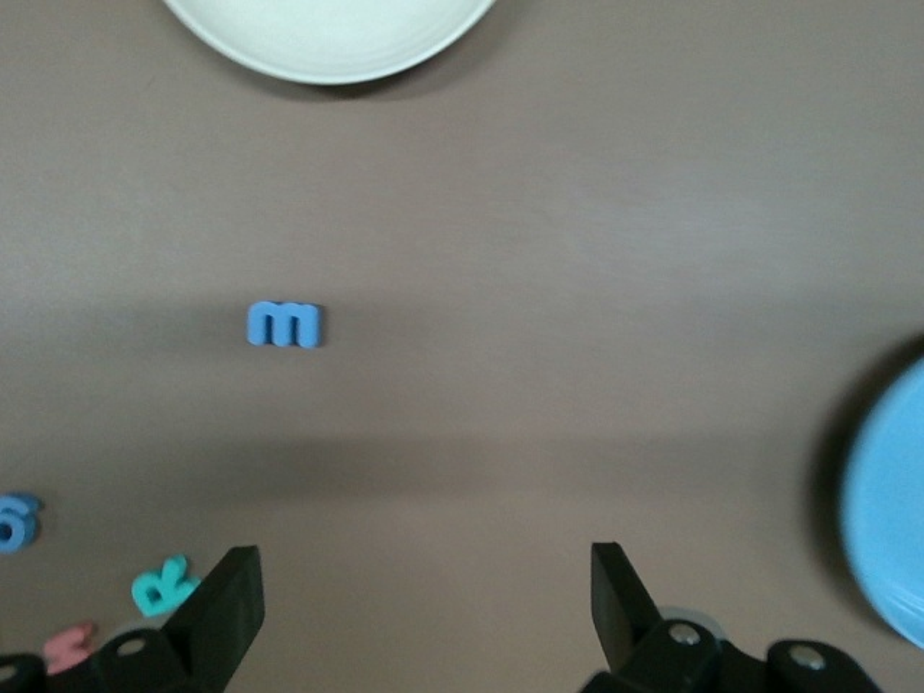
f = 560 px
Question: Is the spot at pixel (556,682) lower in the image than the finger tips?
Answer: yes

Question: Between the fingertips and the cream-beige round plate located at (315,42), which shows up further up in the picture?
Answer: the cream-beige round plate located at (315,42)

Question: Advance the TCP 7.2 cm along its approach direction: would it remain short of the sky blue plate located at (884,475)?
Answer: yes

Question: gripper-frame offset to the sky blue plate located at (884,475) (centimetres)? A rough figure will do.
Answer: right: 25 cm, down: 3 cm and forward: 14 cm

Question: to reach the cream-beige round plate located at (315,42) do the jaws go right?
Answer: no

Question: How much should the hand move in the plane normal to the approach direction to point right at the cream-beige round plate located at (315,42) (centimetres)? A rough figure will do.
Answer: left: 7 cm and up: 20 cm

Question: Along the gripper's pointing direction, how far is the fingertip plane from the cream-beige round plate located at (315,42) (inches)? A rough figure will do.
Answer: 6 in

